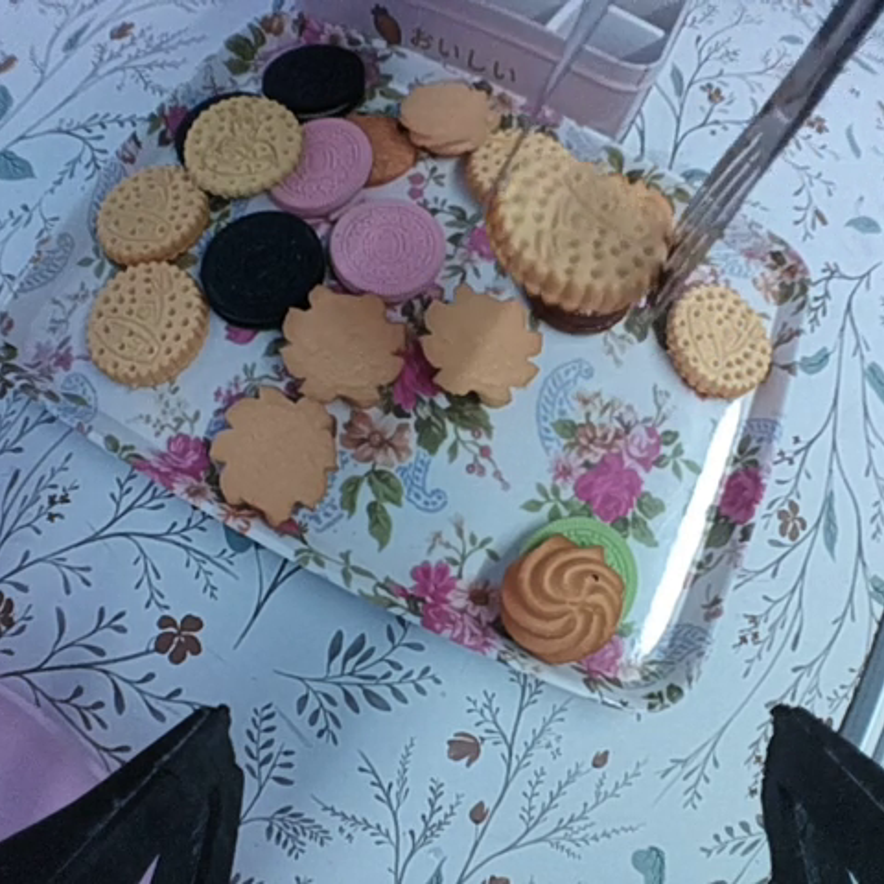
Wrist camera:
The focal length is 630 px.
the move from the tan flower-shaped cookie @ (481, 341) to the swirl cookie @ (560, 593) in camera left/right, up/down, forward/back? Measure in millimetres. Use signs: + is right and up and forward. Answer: 25, -82, -25
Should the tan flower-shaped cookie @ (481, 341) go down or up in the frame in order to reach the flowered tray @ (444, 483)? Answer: down
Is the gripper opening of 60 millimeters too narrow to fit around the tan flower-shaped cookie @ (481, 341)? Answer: No.
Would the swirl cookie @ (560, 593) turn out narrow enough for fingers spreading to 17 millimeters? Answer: No.
